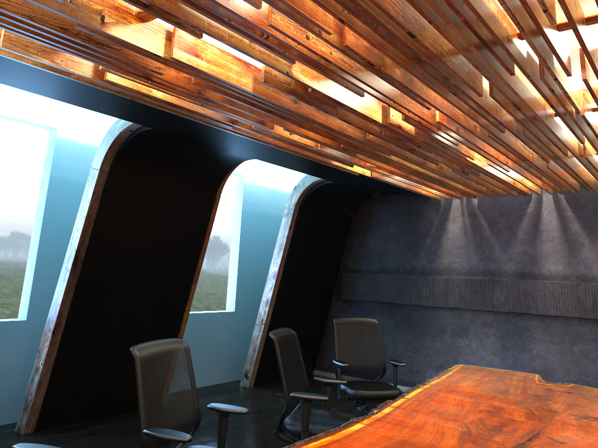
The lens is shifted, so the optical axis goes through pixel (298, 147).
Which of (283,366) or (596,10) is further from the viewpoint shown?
(283,366)

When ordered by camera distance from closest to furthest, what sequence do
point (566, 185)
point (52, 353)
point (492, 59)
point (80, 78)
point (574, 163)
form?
point (492, 59), point (80, 78), point (52, 353), point (574, 163), point (566, 185)

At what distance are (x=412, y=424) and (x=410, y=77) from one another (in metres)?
2.19

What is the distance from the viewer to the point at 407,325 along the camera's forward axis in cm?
808

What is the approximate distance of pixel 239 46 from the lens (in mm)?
2898

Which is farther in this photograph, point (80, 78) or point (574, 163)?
point (574, 163)

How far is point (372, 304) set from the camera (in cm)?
851

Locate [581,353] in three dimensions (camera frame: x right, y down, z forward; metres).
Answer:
(3.64, 2.66, 6.59)

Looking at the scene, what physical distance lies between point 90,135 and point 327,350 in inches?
211

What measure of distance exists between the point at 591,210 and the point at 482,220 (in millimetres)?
1454

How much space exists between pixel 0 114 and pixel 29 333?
2476 millimetres

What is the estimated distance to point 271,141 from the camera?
5005mm

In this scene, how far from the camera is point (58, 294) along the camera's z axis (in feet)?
17.3

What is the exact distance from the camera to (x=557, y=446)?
2.86 metres

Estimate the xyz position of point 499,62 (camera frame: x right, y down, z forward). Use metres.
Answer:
(1.14, -0.48, 2.91)

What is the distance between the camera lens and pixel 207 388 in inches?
295

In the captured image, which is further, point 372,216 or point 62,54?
point 372,216

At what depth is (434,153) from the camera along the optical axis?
16.6 feet

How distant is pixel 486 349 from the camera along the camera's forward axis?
7.30m

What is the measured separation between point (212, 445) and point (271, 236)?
4343 millimetres

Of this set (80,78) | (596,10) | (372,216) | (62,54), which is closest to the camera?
(596,10)

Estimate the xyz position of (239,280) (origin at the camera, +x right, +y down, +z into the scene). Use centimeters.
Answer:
(-98, 218, 840)

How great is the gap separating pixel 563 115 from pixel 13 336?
586 centimetres
